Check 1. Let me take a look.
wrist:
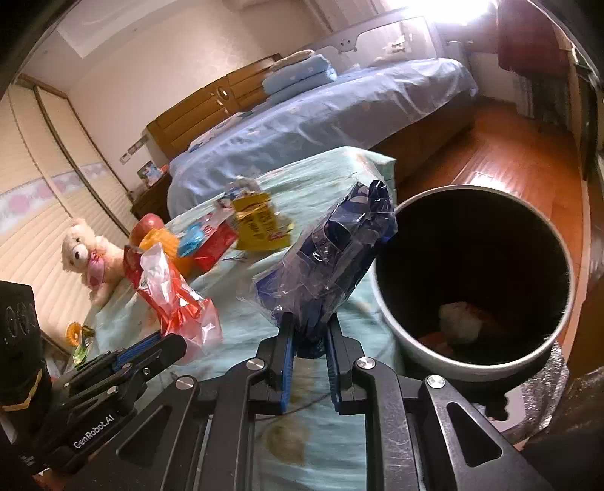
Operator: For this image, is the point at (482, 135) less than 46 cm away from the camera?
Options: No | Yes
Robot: No
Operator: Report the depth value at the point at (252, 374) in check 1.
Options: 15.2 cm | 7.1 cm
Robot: 7.1 cm
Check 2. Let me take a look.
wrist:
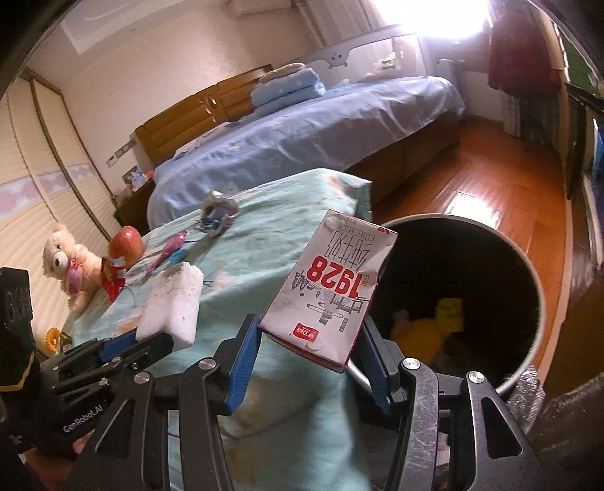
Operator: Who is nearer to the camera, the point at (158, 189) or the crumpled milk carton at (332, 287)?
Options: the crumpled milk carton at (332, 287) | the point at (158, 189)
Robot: the crumpled milk carton at (332, 287)
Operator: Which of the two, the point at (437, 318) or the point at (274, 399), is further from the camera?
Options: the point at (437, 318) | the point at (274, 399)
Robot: the point at (437, 318)
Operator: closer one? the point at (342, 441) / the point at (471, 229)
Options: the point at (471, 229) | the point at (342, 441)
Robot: the point at (342, 441)
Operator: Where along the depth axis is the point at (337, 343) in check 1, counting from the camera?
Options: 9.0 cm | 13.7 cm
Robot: 9.0 cm
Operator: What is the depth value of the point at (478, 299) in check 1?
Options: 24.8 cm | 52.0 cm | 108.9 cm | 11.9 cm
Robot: 24.8 cm
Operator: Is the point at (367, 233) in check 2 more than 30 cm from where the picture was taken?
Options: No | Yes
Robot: No
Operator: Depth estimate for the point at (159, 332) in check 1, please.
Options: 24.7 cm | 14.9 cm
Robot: 14.9 cm
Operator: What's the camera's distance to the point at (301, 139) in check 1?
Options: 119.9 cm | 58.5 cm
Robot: 58.5 cm
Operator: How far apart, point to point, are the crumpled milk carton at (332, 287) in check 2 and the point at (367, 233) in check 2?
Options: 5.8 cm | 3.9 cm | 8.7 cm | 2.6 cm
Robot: 3.9 cm
